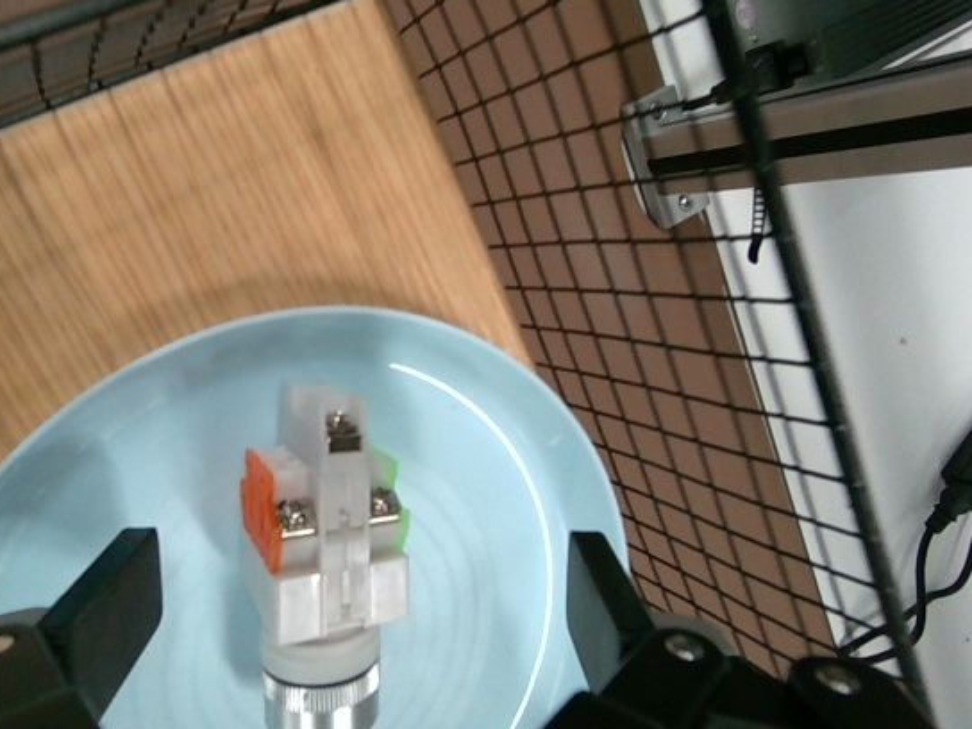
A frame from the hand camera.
Looking at the image, how far left or right of the fingertips is the red button seen at column 259, row 510, in centimetres? A rough figure will do. Return JSON. Use signs: + is right.
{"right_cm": -2}
